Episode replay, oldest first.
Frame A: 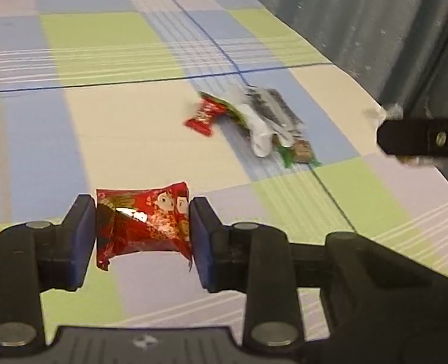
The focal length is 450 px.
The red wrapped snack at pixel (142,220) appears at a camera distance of 14.7 cm.
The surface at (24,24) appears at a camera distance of 52.5 cm.
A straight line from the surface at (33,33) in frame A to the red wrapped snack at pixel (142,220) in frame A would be 47.1 cm long.
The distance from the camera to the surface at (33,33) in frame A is 51.4 cm.
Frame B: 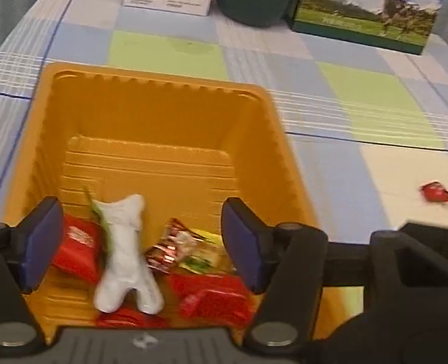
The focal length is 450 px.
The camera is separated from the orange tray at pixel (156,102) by 41.0 cm.
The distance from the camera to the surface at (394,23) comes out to 71.3 cm.
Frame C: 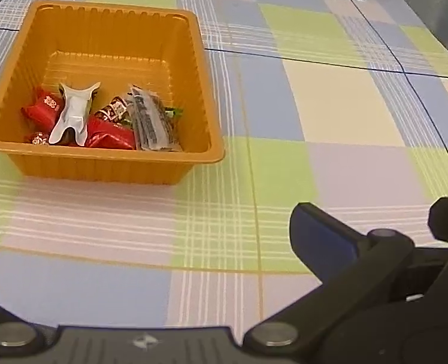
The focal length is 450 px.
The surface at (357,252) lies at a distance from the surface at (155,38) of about 51.4 cm.
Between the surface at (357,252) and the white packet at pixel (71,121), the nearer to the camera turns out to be the surface at (357,252).
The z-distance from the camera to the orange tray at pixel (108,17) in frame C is 52.9 cm.
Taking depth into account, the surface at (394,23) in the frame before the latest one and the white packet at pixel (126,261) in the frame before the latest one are 63.8 cm apart.
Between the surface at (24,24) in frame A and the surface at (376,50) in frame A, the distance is 109.6 cm.
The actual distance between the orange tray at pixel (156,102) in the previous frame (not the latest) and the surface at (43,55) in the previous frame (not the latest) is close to 18.7 cm.
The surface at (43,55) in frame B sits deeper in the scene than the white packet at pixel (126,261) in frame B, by 18.4 cm.
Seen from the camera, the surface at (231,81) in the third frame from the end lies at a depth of 54.0 cm.
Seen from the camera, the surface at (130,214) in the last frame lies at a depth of 41.0 cm.
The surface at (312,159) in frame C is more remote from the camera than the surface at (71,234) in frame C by 12.9 cm.
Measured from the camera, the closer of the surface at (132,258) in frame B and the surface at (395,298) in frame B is the surface at (395,298) in frame B.
